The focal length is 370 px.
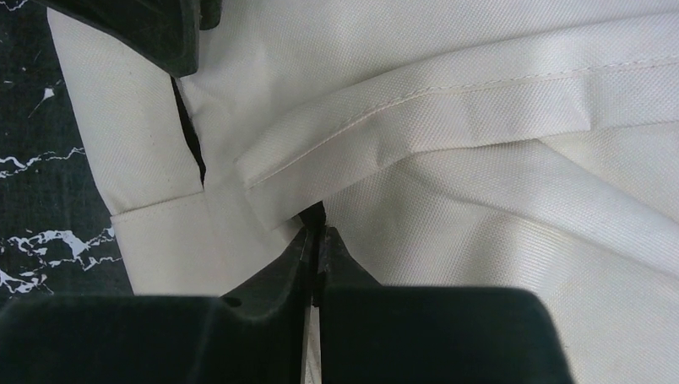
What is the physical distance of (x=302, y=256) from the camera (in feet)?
0.349

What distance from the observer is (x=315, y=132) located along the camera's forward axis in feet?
0.451

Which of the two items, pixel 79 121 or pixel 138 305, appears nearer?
pixel 138 305

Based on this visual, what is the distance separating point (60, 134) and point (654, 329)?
27.9 cm

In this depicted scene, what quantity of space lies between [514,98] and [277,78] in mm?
95

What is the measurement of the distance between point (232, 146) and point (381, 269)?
8.5 centimetres

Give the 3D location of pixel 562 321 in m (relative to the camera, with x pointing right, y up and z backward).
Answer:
(0.091, -0.053, -0.149)

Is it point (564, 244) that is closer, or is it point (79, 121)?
point (564, 244)

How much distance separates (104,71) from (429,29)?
0.463ft

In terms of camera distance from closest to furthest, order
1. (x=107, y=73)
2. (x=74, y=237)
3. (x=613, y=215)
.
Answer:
(x=613, y=215) < (x=107, y=73) < (x=74, y=237)

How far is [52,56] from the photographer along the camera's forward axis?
0.552 ft

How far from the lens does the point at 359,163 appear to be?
0.449 ft

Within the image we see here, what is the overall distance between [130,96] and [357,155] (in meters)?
0.108

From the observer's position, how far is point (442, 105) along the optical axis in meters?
0.133

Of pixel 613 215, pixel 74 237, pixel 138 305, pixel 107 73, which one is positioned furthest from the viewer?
pixel 74 237

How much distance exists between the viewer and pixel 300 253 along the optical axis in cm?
10.9

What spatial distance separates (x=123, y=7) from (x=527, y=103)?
144mm

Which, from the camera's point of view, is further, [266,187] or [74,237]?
[74,237]

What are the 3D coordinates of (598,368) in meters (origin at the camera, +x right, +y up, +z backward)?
(0.109, -0.075, -0.154)

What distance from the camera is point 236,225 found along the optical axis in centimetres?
16.7

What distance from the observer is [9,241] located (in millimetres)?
179

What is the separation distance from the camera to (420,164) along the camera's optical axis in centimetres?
14.1

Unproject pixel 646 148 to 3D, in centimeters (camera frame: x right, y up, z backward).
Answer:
(12.0, 1.7, -14.3)
